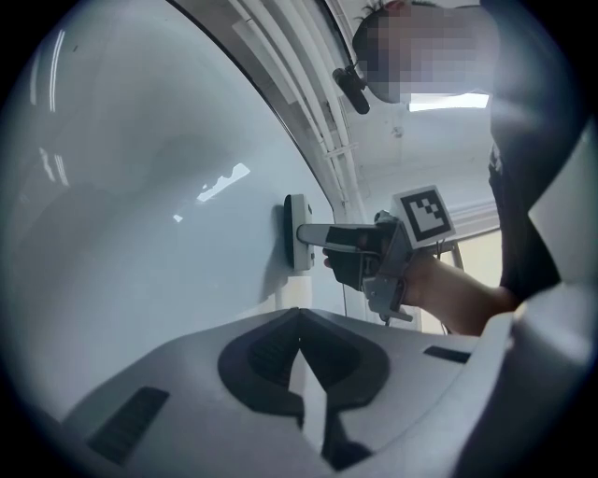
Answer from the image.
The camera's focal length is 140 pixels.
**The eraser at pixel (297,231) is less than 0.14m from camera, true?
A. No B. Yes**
A

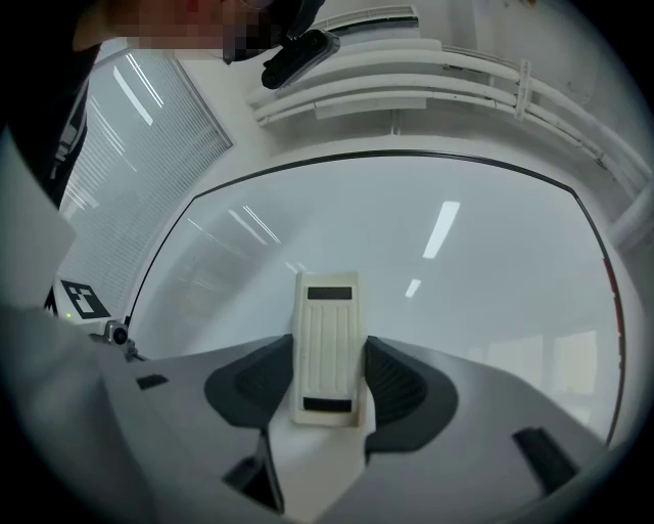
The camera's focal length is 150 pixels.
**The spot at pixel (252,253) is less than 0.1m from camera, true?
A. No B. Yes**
A

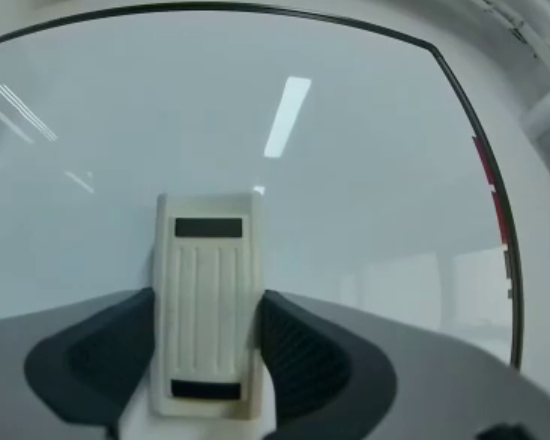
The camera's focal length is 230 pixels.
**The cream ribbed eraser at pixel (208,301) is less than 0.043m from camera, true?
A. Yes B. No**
B

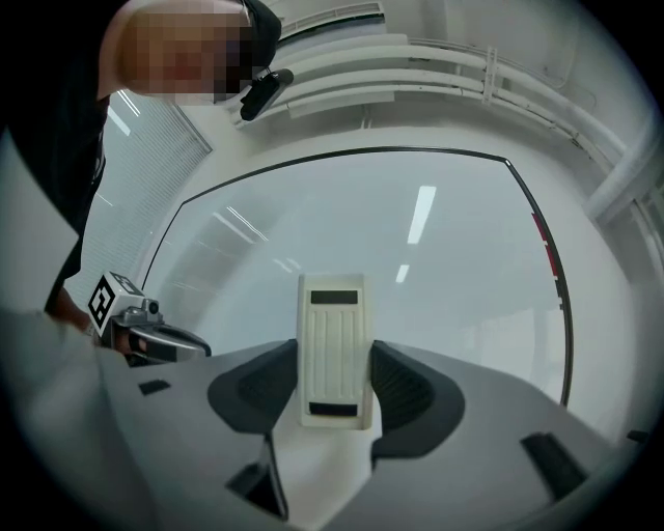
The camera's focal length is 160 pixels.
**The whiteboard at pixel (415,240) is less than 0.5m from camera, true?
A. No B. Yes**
B

